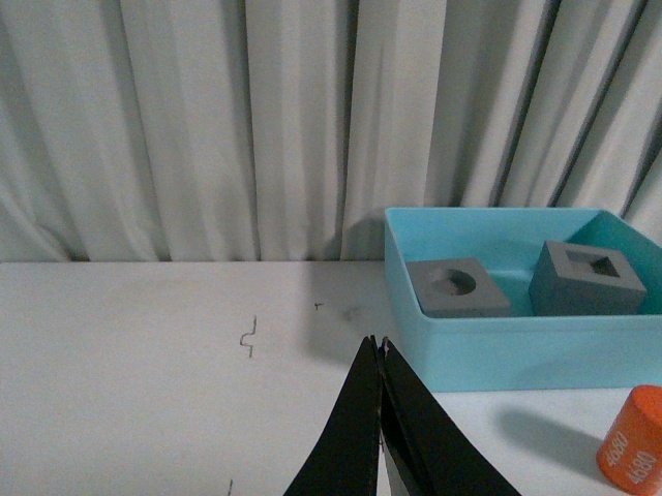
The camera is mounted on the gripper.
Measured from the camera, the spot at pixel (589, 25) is 447 millimetres away.
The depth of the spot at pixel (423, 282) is 448 millimetres.
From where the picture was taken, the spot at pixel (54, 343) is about 479 millimetres away.
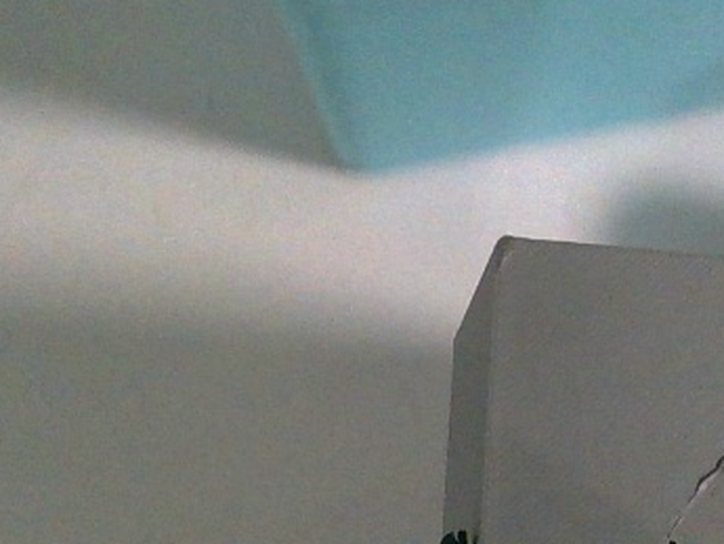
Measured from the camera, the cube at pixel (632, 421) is 89 millimetres away.
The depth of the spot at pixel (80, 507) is 229 millimetres.
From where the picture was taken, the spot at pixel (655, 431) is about 88 millimetres away.
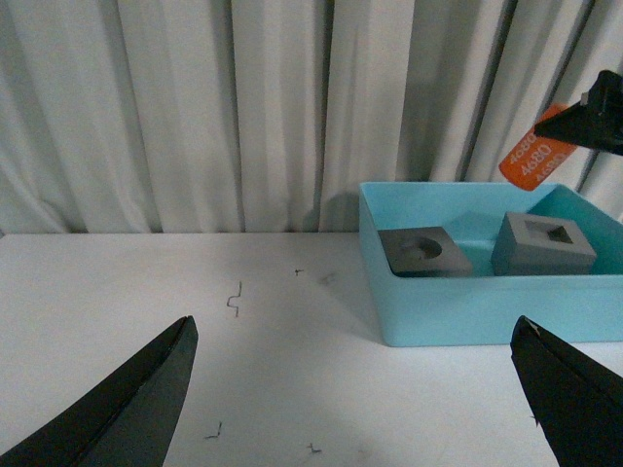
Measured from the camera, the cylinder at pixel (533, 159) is 332 millimetres away.
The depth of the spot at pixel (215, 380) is 398 millimetres.
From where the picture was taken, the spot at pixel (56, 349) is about 432 millimetres away.
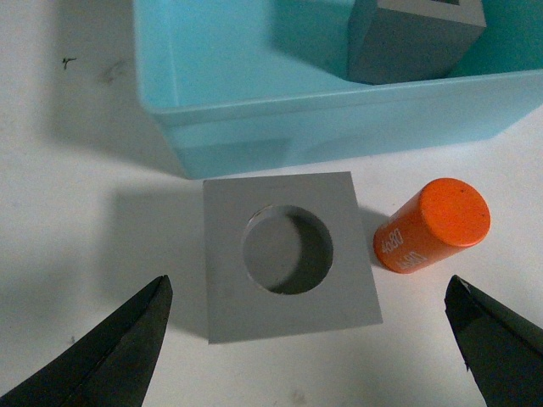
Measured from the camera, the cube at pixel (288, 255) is 199 millimetres away.
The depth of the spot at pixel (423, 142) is 296 millimetres.
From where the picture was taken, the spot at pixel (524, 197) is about 300 millimetres away.
